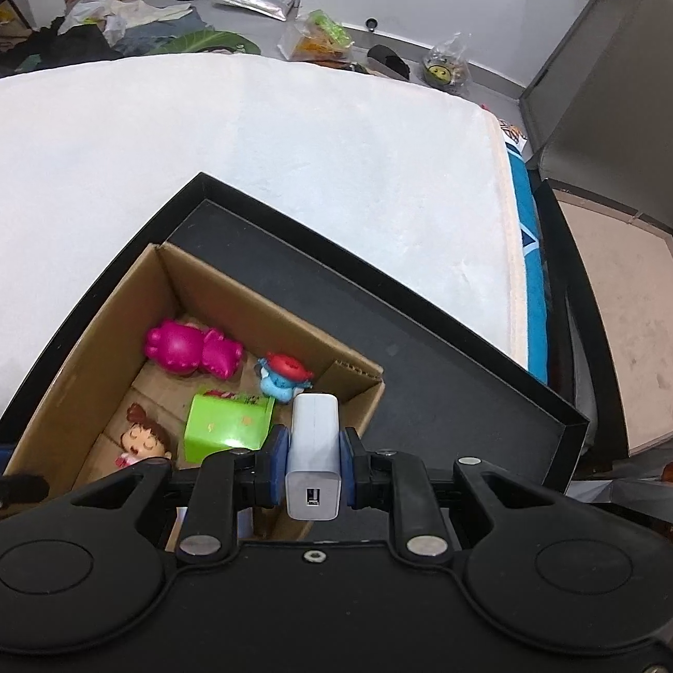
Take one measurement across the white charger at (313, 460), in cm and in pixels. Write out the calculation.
Real size: about 4.6 cm
Endpoints: (313, 393), (313, 521)
Size in the image = 521 - 393 = 128 px
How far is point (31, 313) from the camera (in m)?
0.29
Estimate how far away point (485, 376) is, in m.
0.32
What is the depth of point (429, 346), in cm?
32.5
